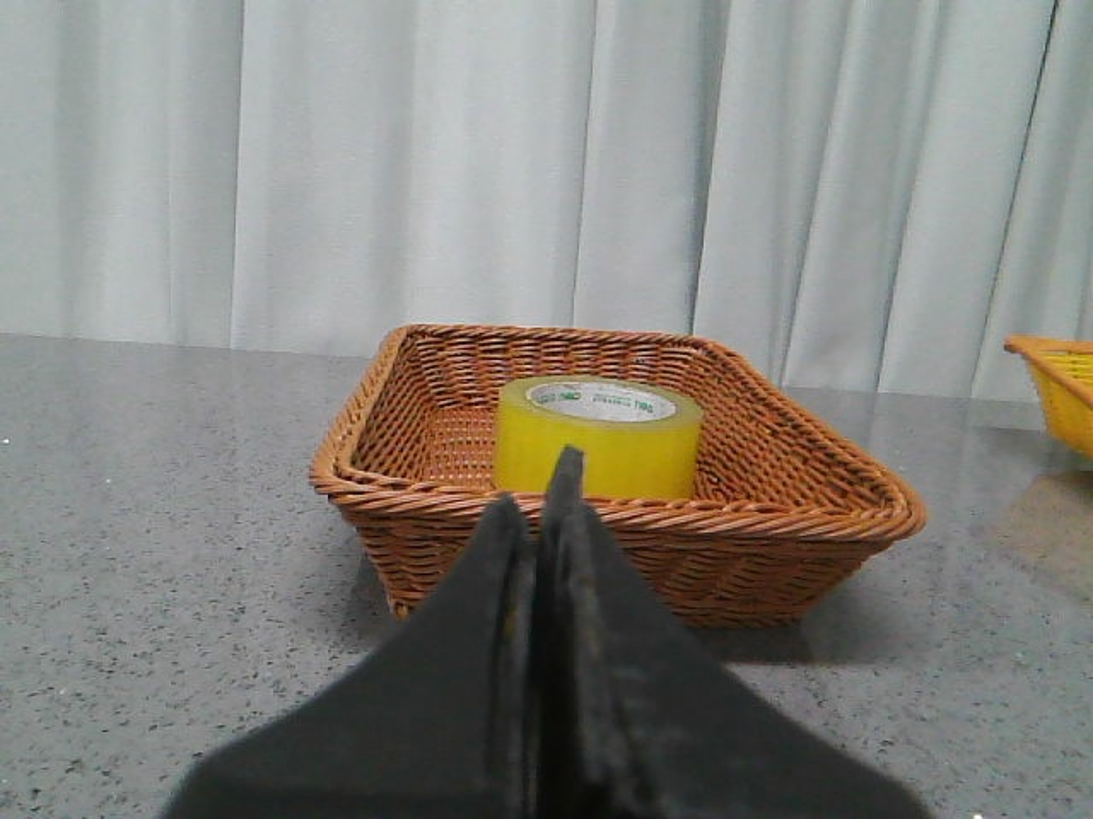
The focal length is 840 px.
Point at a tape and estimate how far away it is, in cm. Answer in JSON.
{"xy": [636, 430], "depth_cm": 40.3}
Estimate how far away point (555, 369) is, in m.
0.619
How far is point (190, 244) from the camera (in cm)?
76.0
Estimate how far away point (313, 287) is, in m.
0.776
